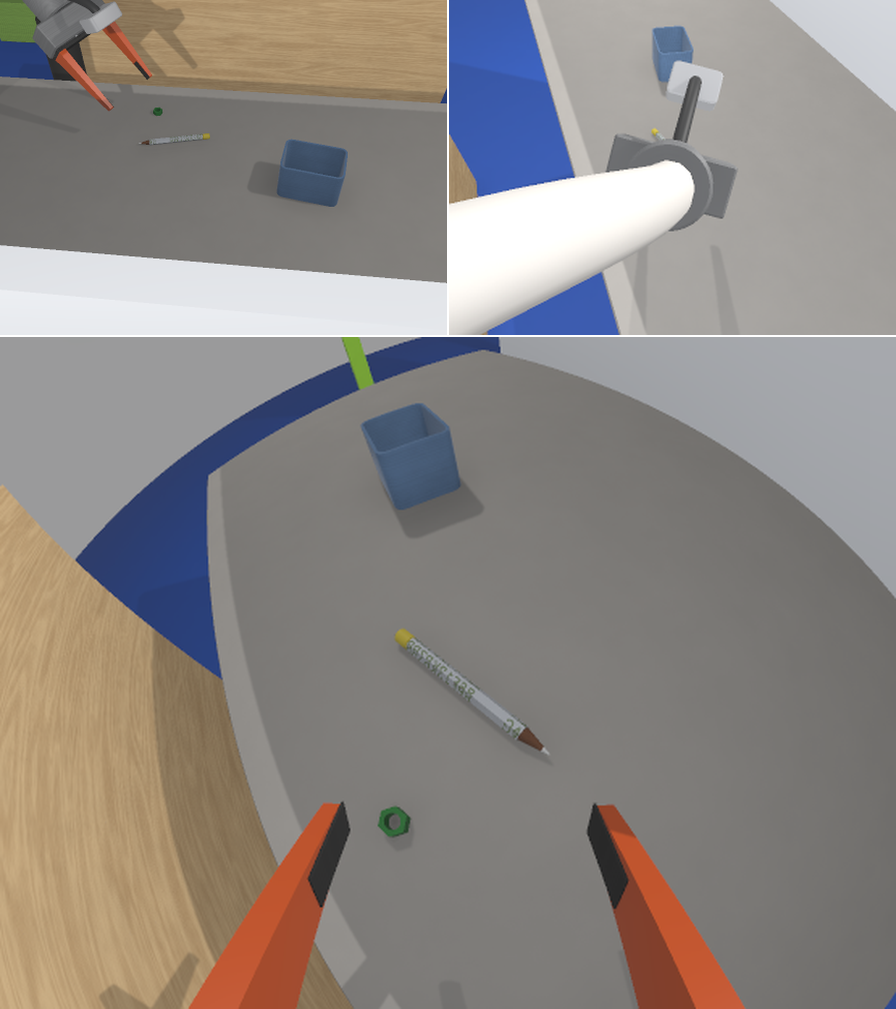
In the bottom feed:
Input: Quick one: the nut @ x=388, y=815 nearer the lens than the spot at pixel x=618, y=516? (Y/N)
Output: Y
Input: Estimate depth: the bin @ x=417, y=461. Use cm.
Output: 29.2 cm
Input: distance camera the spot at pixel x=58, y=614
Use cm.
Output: 38.5 cm
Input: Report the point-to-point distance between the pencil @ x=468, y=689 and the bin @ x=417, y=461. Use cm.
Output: 21.5 cm
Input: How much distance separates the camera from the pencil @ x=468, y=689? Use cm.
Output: 22.4 cm
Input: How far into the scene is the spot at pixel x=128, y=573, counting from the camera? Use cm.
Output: 185.2 cm
